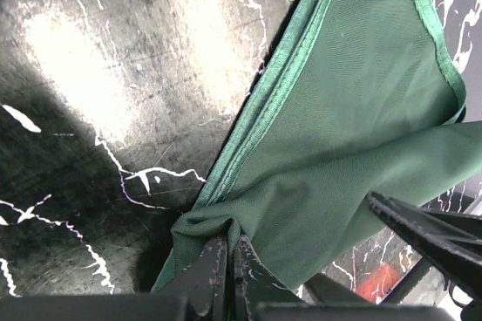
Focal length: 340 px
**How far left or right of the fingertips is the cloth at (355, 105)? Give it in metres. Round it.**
0.06m right

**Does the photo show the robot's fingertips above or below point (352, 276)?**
above

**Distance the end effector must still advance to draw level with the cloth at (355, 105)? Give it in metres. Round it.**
0.07m

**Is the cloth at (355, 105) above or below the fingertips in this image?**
above

